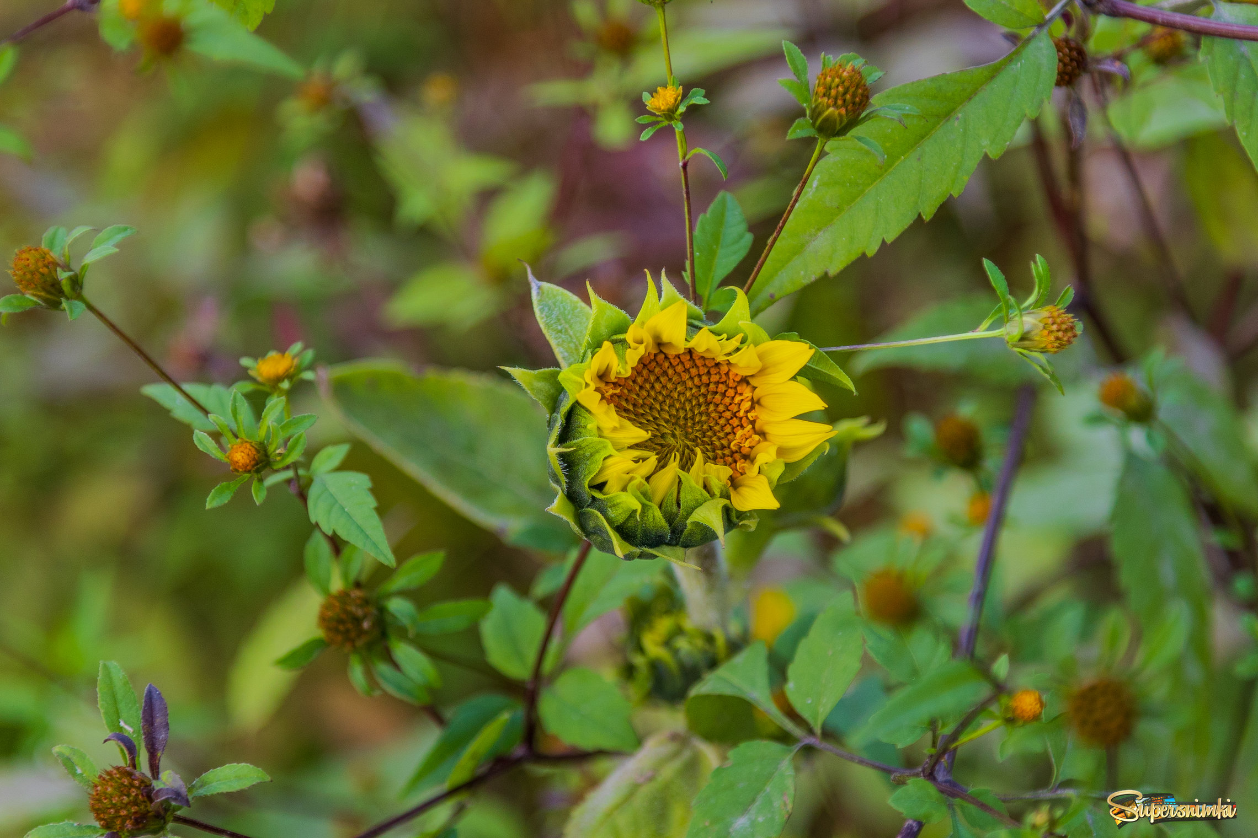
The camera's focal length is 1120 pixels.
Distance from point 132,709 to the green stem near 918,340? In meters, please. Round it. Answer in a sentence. As the crow flies, the green stem near 918,340 to point 132,709 is 0.16 m.
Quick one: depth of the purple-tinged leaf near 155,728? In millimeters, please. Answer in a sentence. Relative to the camera, the purple-tinged leaf near 155,728 sits at a depth of 219 mm.
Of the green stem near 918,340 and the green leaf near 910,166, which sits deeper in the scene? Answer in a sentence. In terms of distance to the camera, between the green stem near 918,340 and the green leaf near 910,166 the larger belongs to the green leaf.
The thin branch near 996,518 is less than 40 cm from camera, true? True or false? True
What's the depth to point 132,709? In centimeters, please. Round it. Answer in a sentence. Point 132,709 is at a depth of 22 cm.
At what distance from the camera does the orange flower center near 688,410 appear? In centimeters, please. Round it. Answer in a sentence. The orange flower center near 688,410 lies at roughly 21 cm from the camera.
